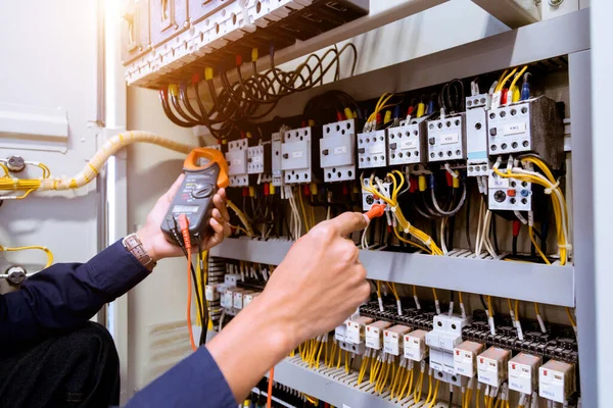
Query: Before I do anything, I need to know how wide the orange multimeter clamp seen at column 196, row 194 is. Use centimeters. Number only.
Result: 6.3
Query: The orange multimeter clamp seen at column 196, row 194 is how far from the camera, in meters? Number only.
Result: 0.897
